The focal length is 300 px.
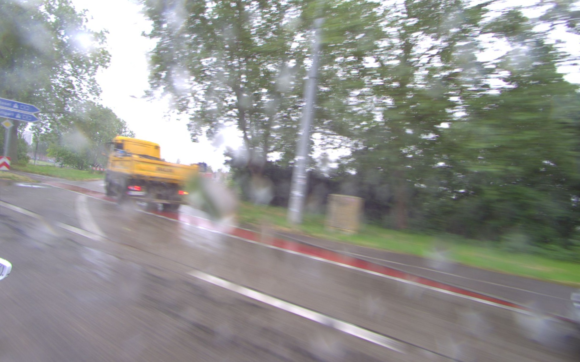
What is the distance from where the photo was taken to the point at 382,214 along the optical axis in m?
17.8

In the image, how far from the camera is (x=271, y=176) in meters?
23.5

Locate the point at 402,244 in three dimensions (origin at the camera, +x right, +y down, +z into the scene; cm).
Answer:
(388, 185, 1039)

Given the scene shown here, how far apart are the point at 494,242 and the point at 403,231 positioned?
3615 millimetres

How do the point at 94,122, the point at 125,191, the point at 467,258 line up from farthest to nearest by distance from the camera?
the point at 94,122 > the point at 125,191 > the point at 467,258

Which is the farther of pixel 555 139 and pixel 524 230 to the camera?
pixel 524 230

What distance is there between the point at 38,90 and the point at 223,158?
15.4 metres

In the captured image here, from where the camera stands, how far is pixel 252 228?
12034 millimetres

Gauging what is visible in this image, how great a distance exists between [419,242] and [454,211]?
6272 mm

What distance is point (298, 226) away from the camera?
1208cm

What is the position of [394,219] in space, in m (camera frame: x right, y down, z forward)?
(5.43, 1.53, 15.77)

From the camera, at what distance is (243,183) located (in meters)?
25.7

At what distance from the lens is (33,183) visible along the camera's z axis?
16803 mm

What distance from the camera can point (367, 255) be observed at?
879cm

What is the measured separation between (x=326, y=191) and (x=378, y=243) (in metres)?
10.9

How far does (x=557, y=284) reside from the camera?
7.34 meters

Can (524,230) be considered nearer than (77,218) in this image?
No

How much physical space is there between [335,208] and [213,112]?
12.8 metres

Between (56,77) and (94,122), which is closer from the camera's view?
(56,77)

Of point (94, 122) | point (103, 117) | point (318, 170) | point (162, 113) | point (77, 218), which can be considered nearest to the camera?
point (77, 218)

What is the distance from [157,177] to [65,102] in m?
27.9

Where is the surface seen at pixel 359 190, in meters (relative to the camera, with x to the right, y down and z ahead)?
(4.25, 0.10, 18.62)

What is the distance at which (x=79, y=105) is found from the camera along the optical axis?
3311 cm
